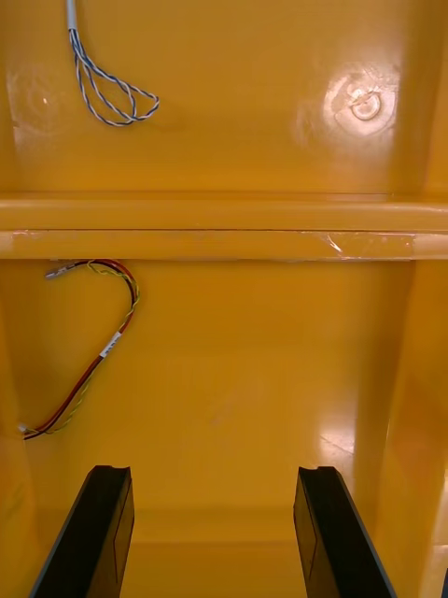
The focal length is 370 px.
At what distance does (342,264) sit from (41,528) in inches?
13.12

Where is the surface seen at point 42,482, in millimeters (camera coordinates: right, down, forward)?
(-147, 155, 308)

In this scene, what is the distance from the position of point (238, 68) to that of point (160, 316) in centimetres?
17.2

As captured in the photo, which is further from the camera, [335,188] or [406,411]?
[406,411]

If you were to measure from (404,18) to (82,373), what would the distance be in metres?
0.323

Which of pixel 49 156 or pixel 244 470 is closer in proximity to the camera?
pixel 49 156

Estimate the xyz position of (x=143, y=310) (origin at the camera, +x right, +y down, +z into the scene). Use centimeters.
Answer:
(-5.3, 0.9, 27.1)

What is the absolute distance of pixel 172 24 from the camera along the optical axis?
0.727 feet

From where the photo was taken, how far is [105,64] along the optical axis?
0.226 m

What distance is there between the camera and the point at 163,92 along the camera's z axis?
232 mm

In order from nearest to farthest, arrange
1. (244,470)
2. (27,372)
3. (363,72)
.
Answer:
(363,72)
(27,372)
(244,470)

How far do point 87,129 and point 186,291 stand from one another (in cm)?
12.5

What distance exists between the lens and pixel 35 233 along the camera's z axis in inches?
7.55

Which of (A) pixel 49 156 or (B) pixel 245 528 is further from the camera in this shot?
(B) pixel 245 528

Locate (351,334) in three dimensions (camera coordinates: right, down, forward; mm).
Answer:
(104, 27, 282)

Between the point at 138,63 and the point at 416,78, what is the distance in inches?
7.00

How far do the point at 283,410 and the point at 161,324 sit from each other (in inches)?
4.76

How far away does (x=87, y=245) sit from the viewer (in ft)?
0.638

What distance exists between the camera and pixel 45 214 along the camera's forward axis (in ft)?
0.622

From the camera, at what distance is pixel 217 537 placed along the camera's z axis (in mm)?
332

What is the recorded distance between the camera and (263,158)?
0.245 metres

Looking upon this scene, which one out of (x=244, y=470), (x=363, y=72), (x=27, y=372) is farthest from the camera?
(x=244, y=470)

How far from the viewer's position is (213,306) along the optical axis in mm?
272
